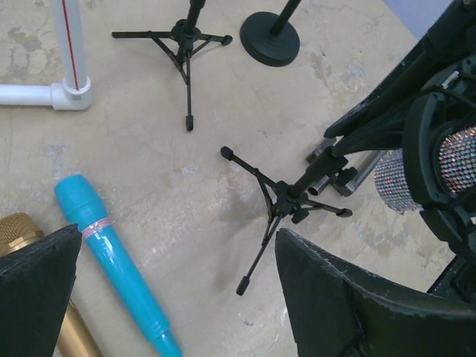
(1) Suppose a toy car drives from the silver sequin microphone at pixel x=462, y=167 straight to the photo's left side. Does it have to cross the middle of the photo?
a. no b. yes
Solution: b.
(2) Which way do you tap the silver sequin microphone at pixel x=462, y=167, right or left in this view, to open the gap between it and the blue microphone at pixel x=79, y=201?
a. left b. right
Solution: b.
